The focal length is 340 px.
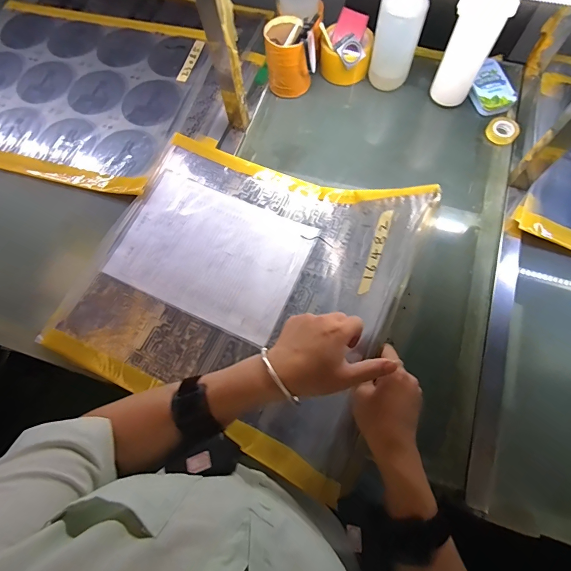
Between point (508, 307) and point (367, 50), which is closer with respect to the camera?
point (508, 307)

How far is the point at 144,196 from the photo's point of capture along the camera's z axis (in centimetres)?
58.9

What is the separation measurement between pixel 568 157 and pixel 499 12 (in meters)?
0.281

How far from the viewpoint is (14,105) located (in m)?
0.681

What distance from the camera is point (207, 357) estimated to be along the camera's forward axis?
0.510m

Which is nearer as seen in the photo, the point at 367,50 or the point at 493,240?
the point at 493,240

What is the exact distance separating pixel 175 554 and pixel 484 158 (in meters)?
0.709

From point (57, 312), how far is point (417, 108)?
2.478 ft

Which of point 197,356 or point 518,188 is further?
point 518,188

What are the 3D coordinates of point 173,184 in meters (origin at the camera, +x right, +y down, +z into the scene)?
(-0.197, -0.178, 0.599)

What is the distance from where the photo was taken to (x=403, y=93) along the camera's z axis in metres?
0.685

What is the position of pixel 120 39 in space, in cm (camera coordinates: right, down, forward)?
(-36.0, -53.7, 74.1)

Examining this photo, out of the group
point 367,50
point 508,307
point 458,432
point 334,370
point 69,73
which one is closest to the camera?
point 334,370

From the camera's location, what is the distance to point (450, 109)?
65.2 cm

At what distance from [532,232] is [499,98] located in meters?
0.261

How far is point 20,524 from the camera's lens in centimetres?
21.6

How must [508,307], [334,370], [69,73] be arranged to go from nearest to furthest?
[334,370], [508,307], [69,73]

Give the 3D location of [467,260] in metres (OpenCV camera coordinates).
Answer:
(0.292, -0.041, 0.546)

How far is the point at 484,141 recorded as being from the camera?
61.6cm

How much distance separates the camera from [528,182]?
0.553 metres

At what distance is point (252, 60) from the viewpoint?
704mm

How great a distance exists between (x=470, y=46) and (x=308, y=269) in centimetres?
44.5

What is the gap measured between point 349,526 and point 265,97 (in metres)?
0.711
